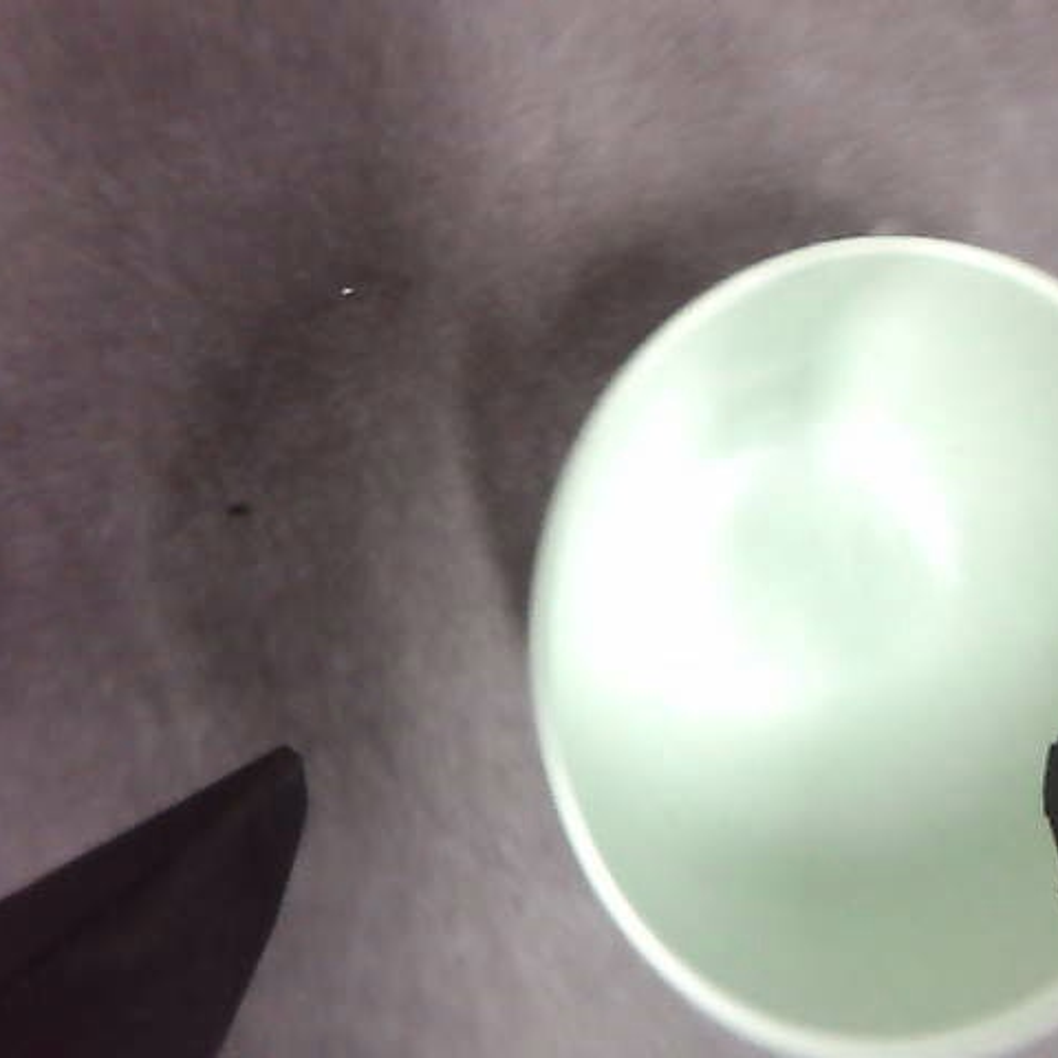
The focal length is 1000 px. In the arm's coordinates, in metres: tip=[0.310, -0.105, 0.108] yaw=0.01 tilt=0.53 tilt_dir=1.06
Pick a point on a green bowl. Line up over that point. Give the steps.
Green bowl: at (891, 527)
Spot straight below the gripper: (567, 712)
Offset right in the picture: about 0.075 m
Offset up in the picture: about 0.040 m
Picture right, in the arm's axes = (cos(yaw), sin(yaw)) = (cos(0.01), sin(0.01)) = (1.000, 0.010)
Picture up, in the arm's axes = (-sin(yaw), cos(yaw)) = (-0.010, 1.000)
Move = offset right * picture right + offset up * picture up = 0.075 * (1.000, 0.010) + 0.040 * (-0.010, 1.000) = (0.075, 0.041) m
New position = tip + move = (0.310, -0.105) + (0.075, 0.041) = (0.385, -0.064) m
Distance to move = sqrt(0.075^2 + 0.041^2) = 0.085 m
Lined up already (within 0.02 m)? 0.085 >= 0.02, so no
